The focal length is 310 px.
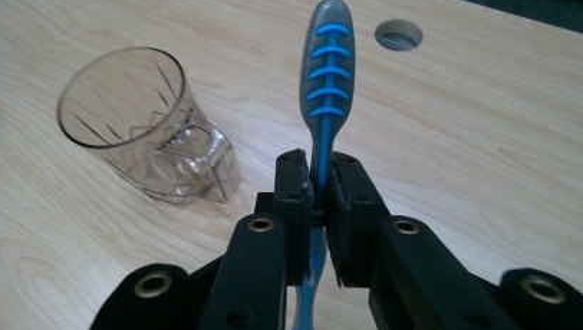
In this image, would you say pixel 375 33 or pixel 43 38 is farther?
pixel 43 38

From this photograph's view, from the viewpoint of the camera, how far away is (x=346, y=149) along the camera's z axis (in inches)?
10.66

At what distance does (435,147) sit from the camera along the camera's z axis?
0.872 ft

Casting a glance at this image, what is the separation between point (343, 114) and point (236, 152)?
20.1cm

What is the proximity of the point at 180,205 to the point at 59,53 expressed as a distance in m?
0.263

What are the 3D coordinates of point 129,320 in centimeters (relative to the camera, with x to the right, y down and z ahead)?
(-2.6, 2.5, 5.0)

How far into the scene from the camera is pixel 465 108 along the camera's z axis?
0.927ft

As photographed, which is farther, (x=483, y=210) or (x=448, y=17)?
(x=448, y=17)

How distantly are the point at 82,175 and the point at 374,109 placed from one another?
0.893 feet

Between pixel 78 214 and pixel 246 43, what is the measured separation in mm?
234

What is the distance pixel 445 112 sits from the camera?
0.925 feet

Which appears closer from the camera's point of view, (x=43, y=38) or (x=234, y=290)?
(x=234, y=290)

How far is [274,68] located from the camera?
323 mm

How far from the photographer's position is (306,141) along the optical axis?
27.8cm

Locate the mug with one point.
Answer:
(147, 126)

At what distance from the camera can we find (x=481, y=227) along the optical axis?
23.1 centimetres

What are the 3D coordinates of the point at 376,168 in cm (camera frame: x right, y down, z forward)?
(7.1, 0.3, 26.0)

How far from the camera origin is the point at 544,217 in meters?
0.231
